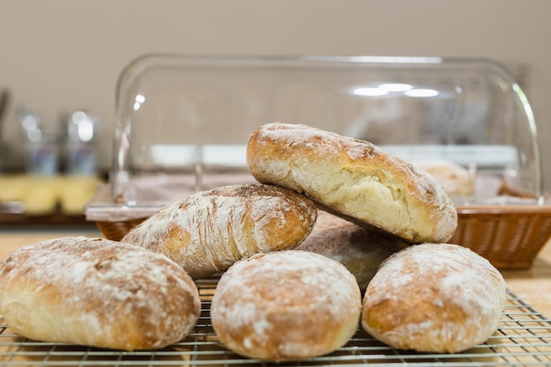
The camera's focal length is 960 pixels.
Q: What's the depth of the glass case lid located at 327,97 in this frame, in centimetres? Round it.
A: 110
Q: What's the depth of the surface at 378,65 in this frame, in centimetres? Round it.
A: 110
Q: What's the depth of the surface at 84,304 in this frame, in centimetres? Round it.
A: 71
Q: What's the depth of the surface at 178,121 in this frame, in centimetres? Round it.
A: 108
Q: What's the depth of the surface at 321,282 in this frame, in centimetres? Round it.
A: 71
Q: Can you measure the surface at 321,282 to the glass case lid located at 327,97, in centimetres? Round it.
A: 42
